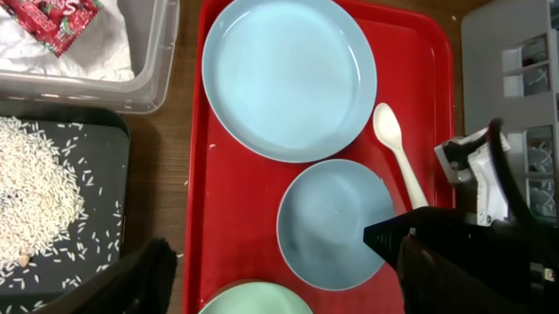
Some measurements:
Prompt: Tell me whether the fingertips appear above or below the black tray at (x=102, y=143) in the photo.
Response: Below

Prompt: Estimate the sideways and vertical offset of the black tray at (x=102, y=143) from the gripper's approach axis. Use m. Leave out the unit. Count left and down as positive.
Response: 0.168, 0.049

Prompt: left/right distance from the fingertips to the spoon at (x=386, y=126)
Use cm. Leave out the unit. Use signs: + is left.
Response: -11.2

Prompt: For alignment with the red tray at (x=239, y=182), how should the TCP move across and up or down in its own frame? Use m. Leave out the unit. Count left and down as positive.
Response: 0.047, 0.097

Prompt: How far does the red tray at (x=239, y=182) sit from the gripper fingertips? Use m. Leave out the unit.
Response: 0.218

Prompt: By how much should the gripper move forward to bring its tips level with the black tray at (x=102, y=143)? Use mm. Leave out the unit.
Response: 180

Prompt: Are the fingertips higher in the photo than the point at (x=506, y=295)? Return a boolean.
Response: True

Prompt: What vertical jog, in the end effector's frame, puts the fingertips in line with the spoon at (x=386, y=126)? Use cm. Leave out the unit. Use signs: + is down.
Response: 6.1

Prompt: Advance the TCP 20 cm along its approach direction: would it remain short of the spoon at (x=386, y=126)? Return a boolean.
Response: True

